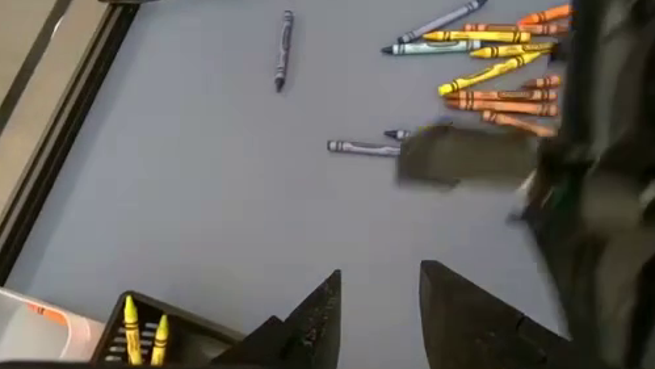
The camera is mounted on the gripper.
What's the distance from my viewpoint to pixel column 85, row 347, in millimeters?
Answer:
294 mm.
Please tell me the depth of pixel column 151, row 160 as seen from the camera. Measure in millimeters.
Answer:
404 mm.
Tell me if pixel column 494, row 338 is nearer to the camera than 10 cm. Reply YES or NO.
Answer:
YES.
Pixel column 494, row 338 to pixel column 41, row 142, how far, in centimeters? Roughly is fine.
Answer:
46 cm.
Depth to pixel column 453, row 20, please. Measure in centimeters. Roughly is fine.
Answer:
40 cm.
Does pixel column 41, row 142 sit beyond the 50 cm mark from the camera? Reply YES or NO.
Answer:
NO.
